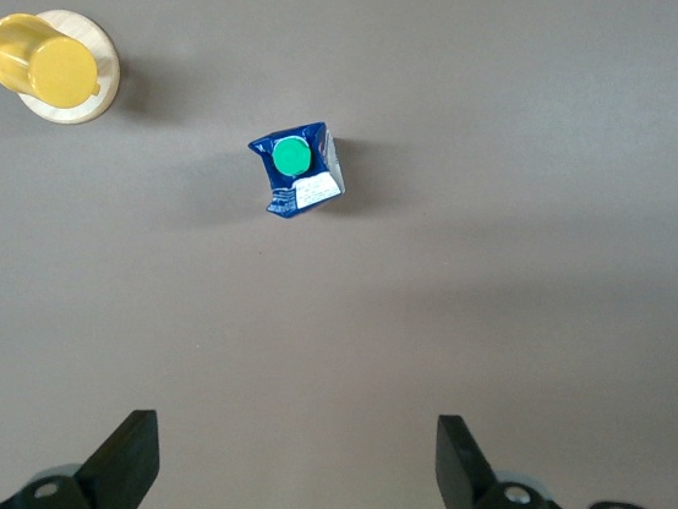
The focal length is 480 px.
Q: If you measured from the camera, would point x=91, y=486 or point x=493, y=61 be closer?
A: point x=91, y=486
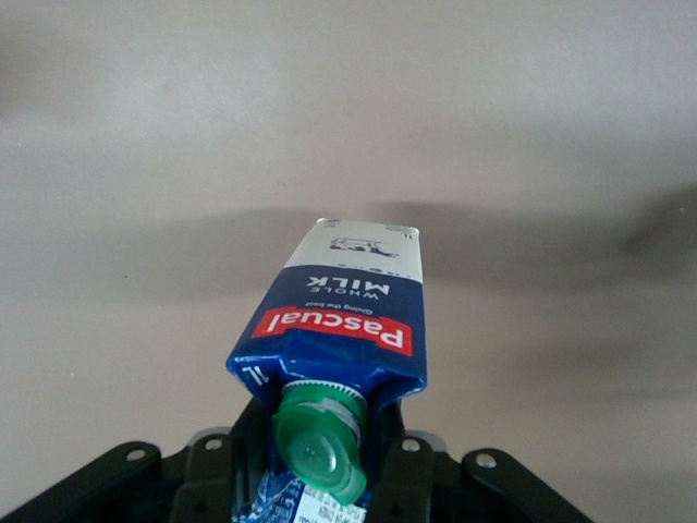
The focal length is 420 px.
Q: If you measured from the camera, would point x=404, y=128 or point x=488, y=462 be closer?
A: point x=488, y=462
